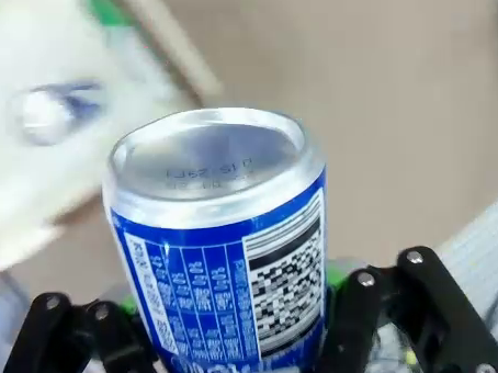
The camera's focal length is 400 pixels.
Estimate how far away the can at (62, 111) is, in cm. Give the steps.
True span ≈ 6.3 cm
Endpoints: (52, 83), (70, 134)
Span in pixels = √((70 − 52)² + (134 − 83)²) = 54 px
Depth = focal length × true span / span in pixels = 400 × 6.3 / 54 = 46.7 cm
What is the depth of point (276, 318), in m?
0.091
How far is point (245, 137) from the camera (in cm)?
10.1
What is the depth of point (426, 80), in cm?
42.9
